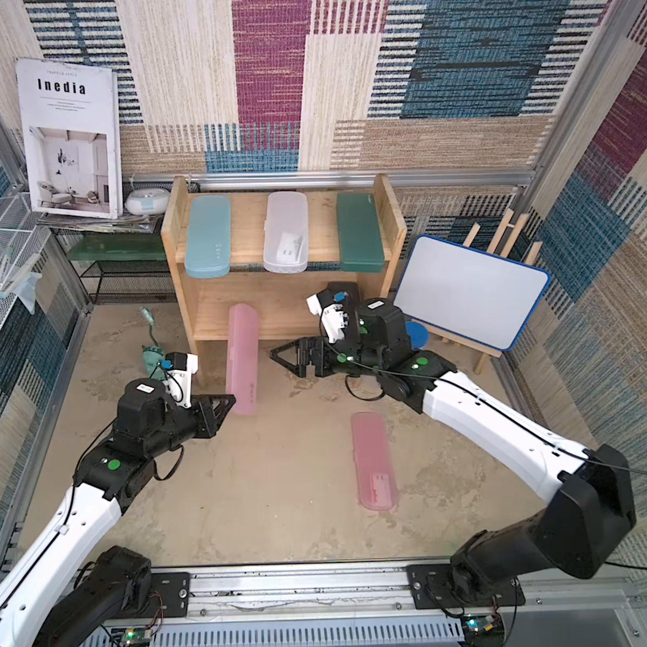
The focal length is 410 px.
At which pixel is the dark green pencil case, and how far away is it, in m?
(360, 249), 0.699 m
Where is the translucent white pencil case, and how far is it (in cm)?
(285, 236), 70.4 cm
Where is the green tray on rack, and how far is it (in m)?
(93, 247), 1.004 m
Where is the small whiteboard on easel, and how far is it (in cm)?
(481, 302), 92.9 cm
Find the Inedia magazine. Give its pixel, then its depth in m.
(71, 125), 0.782 m
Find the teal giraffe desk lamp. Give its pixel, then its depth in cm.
(147, 316), 87.2 cm
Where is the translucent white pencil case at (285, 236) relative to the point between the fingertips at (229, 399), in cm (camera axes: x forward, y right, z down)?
-4.9, 10.0, -28.7
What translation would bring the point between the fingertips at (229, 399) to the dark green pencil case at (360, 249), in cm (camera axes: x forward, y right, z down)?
-5.4, 22.8, -26.4
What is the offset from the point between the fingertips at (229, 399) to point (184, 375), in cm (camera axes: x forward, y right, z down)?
-7.0, -7.0, -5.0
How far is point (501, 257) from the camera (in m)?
0.923
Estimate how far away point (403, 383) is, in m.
0.578
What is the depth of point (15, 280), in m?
0.783
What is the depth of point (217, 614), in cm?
73.3
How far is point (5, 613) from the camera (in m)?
0.411
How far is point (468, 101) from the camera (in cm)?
84.9
